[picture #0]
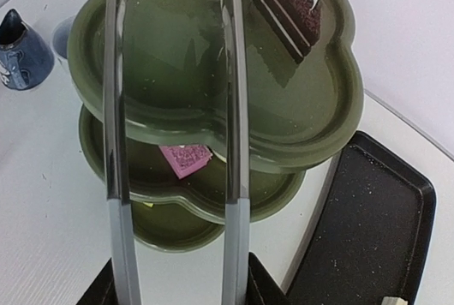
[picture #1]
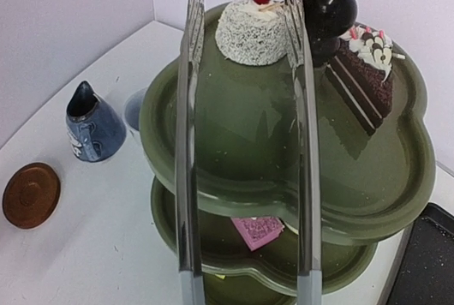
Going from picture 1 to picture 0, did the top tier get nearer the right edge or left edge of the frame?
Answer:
Left edge
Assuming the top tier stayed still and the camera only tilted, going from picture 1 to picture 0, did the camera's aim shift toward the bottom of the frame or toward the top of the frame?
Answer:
Toward the bottom of the frame
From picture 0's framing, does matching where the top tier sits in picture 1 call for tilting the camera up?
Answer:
Yes
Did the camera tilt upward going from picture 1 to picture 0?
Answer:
No
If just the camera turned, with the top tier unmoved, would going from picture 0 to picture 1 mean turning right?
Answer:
No
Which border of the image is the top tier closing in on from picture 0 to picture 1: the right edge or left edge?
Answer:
Right edge
